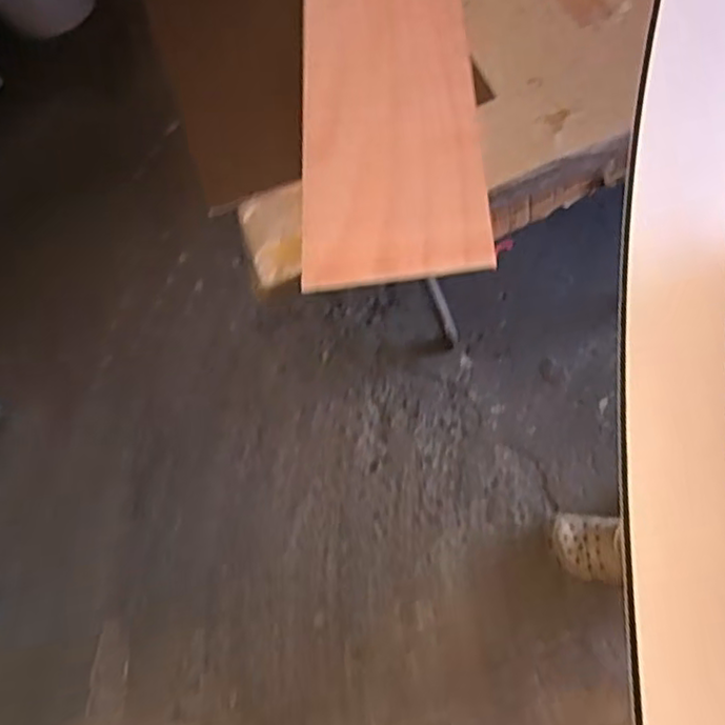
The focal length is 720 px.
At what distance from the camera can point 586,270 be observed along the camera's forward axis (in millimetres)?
1471

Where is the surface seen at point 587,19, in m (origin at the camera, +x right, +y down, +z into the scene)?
(0.273, -0.418, 0.790)

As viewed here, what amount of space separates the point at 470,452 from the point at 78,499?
0.754 metres

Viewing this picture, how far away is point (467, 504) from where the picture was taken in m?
1.388

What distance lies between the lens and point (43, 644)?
147.7 cm

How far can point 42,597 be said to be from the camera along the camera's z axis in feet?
4.930

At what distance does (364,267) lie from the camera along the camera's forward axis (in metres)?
0.730

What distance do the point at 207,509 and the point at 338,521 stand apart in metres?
0.262

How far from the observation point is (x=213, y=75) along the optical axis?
1338mm

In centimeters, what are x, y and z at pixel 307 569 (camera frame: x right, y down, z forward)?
(-8.5, 36.2, 144.2)

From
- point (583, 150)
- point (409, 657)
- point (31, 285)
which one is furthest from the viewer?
point (31, 285)

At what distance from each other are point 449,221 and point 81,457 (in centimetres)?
109.4

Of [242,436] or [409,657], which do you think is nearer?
[409,657]

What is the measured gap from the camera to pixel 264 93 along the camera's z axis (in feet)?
4.552

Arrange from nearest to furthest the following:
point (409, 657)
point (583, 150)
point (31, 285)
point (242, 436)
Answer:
point (583, 150) < point (409, 657) < point (242, 436) < point (31, 285)

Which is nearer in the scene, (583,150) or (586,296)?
(583,150)

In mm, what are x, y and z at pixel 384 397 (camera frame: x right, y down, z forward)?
(52, 60, 1478)

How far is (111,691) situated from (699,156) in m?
1.360

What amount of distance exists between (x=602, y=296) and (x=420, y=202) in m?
0.840

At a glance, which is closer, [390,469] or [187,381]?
[390,469]

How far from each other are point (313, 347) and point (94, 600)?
609 millimetres

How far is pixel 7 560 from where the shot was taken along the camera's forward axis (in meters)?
1.508

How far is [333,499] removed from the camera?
1.453 m
